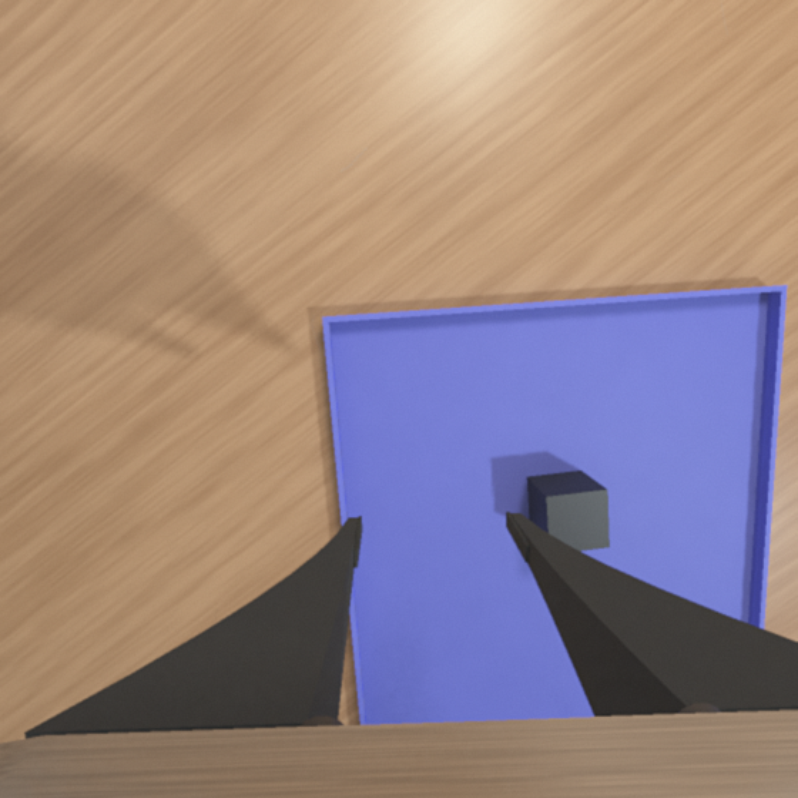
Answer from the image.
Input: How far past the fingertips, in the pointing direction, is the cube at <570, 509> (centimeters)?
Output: Looks like 6.9 centimeters.
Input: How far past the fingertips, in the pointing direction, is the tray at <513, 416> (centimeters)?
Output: Looks like 9.4 centimeters.
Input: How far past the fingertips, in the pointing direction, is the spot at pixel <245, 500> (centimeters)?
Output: Looks like 9.3 centimeters.
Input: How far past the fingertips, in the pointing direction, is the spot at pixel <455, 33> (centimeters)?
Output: Looks like 9.7 centimeters.
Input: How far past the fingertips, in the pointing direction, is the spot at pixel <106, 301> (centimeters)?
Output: Looks like 9.1 centimeters.
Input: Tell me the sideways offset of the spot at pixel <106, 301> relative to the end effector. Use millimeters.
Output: Something like 130 millimeters to the left.
